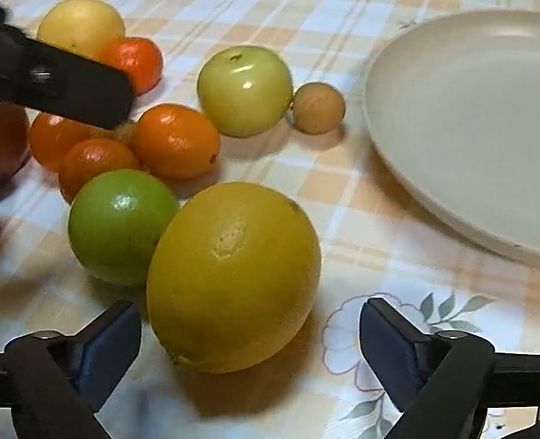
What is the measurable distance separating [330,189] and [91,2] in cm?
20.5

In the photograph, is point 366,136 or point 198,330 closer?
point 198,330

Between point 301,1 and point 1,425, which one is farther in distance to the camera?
point 301,1

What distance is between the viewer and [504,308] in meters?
0.183

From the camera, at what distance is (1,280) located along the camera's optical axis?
22.4 cm

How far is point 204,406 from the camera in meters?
0.175

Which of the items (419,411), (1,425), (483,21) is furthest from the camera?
(483,21)

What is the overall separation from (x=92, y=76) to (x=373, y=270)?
128 millimetres

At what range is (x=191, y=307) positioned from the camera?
0.128 m

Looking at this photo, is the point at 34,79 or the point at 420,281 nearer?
the point at 34,79

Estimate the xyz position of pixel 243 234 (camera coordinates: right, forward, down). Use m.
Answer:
(-0.007, 0.131, 0.004)

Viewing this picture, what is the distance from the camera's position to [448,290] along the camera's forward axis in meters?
0.193

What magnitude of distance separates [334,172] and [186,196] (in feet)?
0.231

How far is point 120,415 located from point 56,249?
0.308ft

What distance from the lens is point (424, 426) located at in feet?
0.225

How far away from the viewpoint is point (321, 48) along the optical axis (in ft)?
1.074

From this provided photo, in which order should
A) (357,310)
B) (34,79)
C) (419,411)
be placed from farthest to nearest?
(357,310), (34,79), (419,411)

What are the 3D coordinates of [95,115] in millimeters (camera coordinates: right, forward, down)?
(-49, 140, -29)

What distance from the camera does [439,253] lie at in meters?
0.205

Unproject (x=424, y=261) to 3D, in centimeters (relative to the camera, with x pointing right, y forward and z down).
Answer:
(6.2, 20.4, 1.7)

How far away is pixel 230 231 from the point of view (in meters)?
0.131

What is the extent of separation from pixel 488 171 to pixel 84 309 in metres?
0.187

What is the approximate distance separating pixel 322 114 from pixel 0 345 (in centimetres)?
18.2
